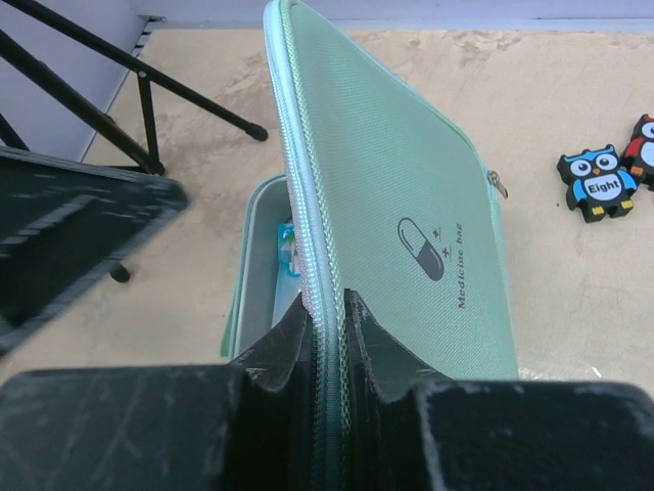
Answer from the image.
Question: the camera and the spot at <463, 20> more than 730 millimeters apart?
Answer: Nope.

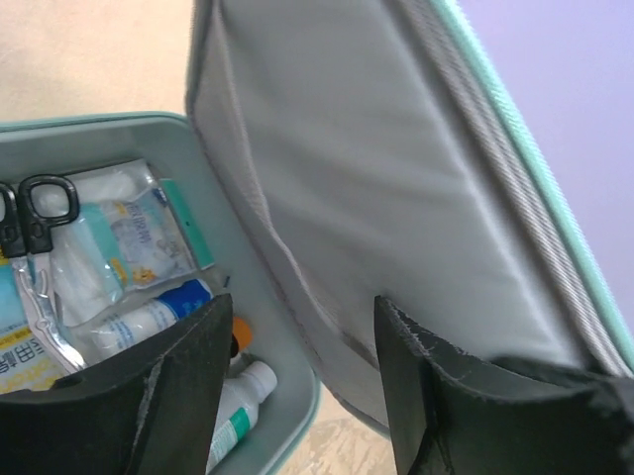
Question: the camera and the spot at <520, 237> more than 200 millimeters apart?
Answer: Nope.

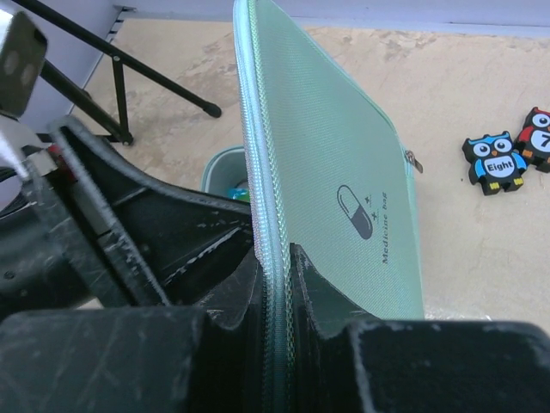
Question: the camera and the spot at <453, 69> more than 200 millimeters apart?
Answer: Yep.

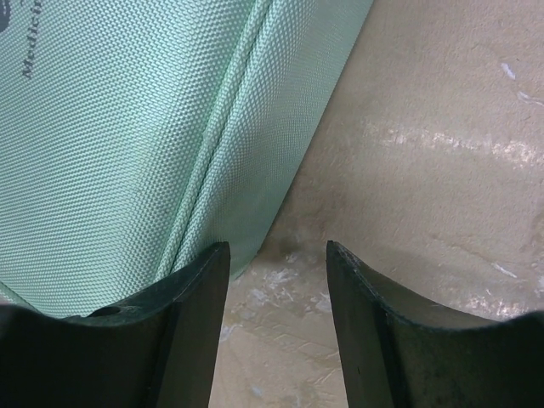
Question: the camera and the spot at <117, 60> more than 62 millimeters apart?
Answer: Yep.

